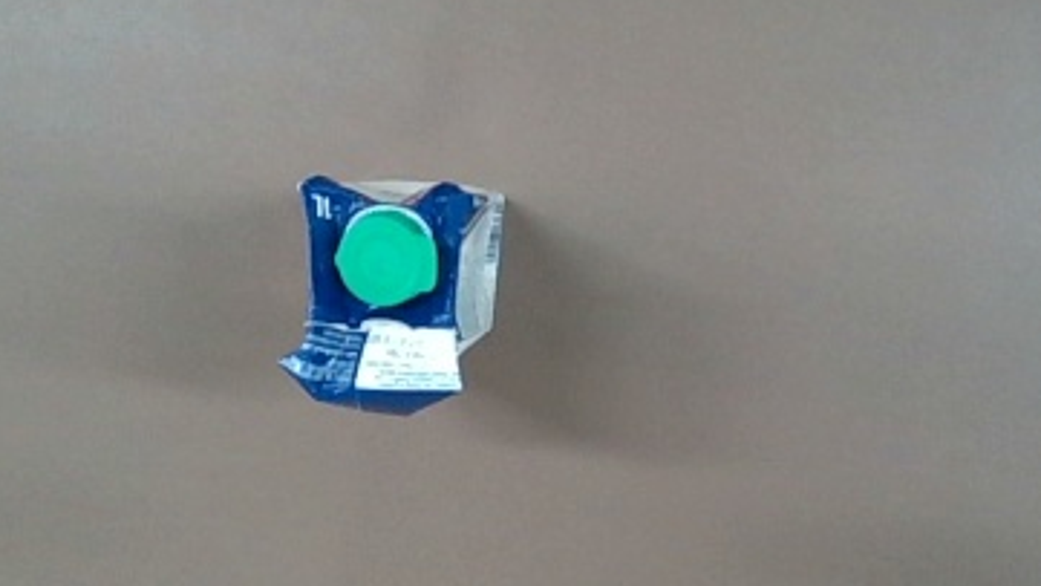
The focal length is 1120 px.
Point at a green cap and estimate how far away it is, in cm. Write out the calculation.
Pixel: (387, 258)
Opposite edges: (335, 256), (436, 256)
Apparent size = 436 − 335 = 101 px
True size ≈ 3.5 cm
Depth = focal length × true size ÷ apparent size = 1120 × 3.5 ÷ 101 = 38.8 cm
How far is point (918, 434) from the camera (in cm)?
57.7
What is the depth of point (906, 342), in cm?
57.2
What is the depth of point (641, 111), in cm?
56.4
